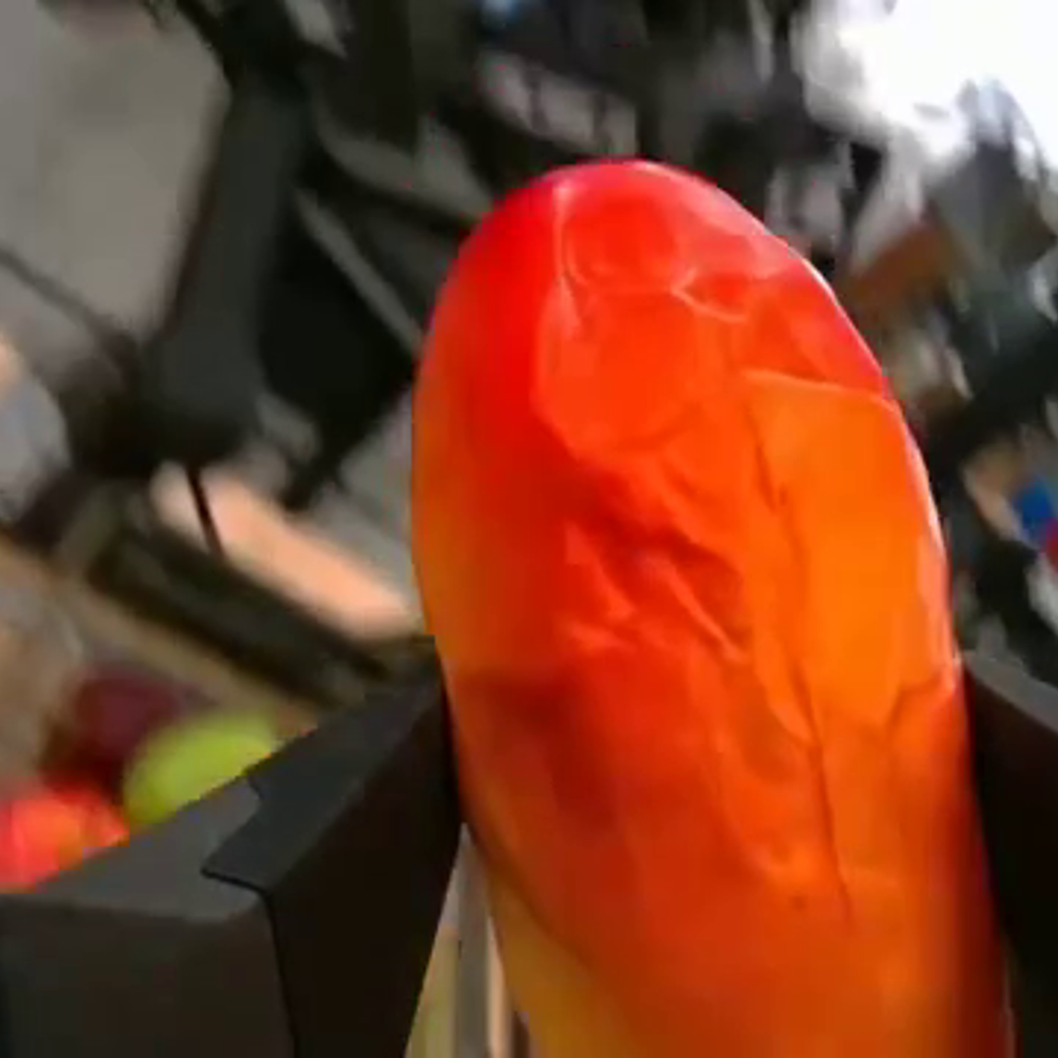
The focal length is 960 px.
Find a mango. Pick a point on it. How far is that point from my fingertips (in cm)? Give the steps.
Where the fingertips would meet: at (695, 704), depth: about 11.0 cm
Mango: at (686, 615), depth: about 8.3 cm
Forward = object depth - fingertip depth = 8.3 - 11.0 = -2.7 cm
Right of the fingertips: about -0.3 cm
Down from the fingertips: about -1.2 cm
Straight-line distance = sqrt(forward^2 + right^2 + down^2) = sqrt((-2.7)^2 + (-0.3)^2 + (-1.2)^2) = 3.0 cm
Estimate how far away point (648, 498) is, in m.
0.085
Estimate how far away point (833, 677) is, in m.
0.084
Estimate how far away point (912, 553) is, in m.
0.090
